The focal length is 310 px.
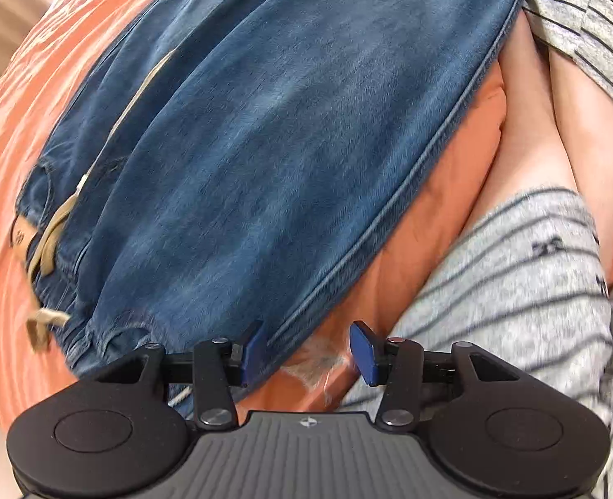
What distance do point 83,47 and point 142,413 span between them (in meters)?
0.56

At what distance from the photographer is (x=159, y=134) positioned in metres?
0.20

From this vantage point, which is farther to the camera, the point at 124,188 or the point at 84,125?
the point at 84,125

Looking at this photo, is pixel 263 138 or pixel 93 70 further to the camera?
pixel 93 70

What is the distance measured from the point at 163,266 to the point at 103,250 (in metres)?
0.07

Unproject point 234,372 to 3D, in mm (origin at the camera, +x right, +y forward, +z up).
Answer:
(-24, 93, -40)

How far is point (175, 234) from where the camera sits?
0.618 feet

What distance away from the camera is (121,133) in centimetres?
23.0

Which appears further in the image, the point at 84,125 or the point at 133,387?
the point at 84,125

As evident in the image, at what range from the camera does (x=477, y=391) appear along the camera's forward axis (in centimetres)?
6.2

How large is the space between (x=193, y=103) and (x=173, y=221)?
3.53 inches

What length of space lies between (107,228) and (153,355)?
17.5cm

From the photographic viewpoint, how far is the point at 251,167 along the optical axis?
0.597 ft

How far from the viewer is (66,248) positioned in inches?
9.06

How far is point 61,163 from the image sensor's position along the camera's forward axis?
0.26 meters

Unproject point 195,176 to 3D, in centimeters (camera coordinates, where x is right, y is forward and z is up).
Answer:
(-7.5, 19.2, 4.9)

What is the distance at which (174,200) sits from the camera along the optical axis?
19.4 cm

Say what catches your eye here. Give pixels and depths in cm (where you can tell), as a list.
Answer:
- drawstring [55,233]: 23.8 cm
- pants [264,142]: 18.1 cm
- bedsheet [430,225]
